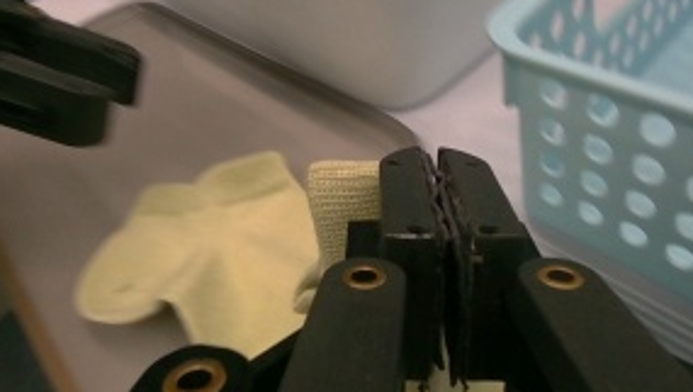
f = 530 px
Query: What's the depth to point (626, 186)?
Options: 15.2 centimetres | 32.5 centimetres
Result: 15.2 centimetres
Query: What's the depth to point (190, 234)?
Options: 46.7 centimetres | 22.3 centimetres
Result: 22.3 centimetres
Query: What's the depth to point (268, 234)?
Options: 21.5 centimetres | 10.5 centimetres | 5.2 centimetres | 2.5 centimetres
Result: 21.5 centimetres
